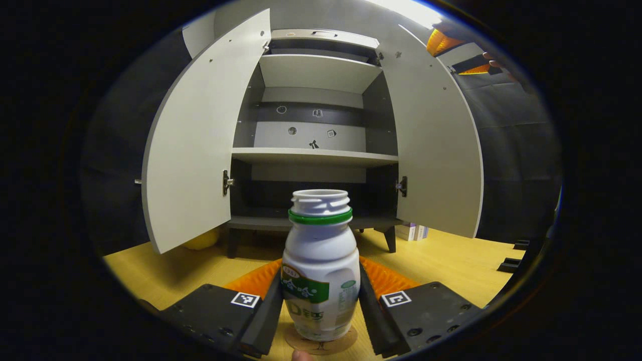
Which of the bottle @ (321, 265) and the surface at (195, 211) is at the front, depth-wise?
=> the bottle @ (321, 265)
what depth is the surface at (300, 166) at
Round it. Don't use digits.
=> sixty-four centimetres
Give me the range from the camera to the surface at (216, 197). Round it. Don't use digits.
=> thirty centimetres
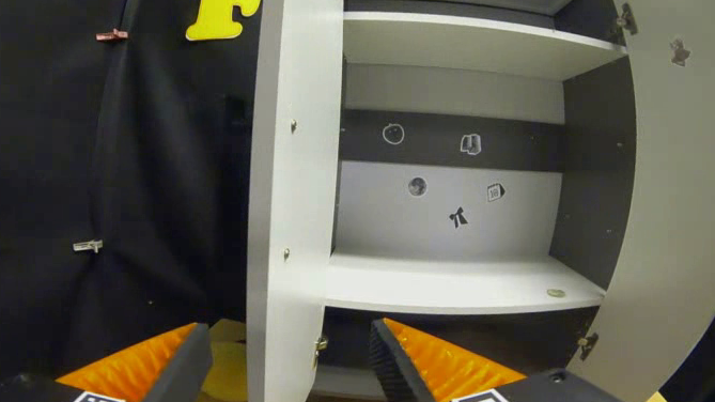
Which of the cabinet shelves @ (453, 285) and the surface at (440, 161) is at the front, depth-wise?
=> the cabinet shelves @ (453, 285)
what depth is the surface at (571, 280) at
Round it. Don't use digits.
=> fifty-six centimetres
Give me the range from the camera to the surface at (98, 386). Round it. Don't use digits.
=> seven centimetres
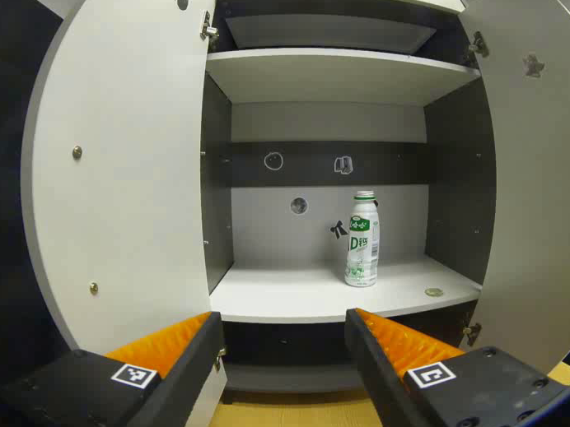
Which of the white bottle @ (363, 239) and the surface at (429, 226) is at the front, depth-wise?
=> the white bottle @ (363, 239)
what depth is the small round disc @ (434, 293) at
Round it. Don't use digits.
=> forty-one centimetres
Give me the range from the camera to the surface at (88, 113). Round it. Don't use digits.
=> twelve centimetres
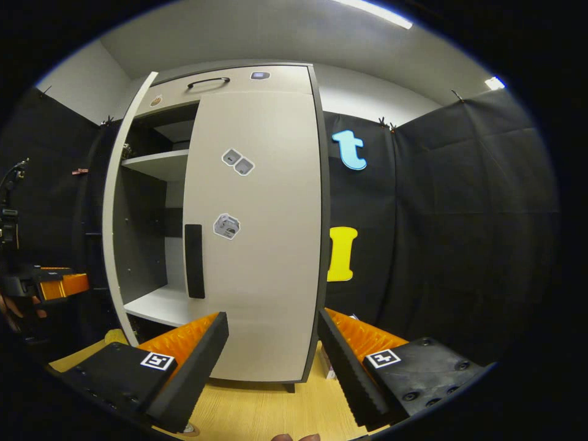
Which of the surface at (261, 345) and the surface at (152, 305) is at the front, depth-wise?
=> the surface at (261, 345)
what depth is the surface at (341, 158) at
Round it. Don't use digits.
=> one hundred eight centimetres
Give me the range from the camera to the surface at (391, 275). Round it. Don't use digits.
=> one hundred twelve centimetres
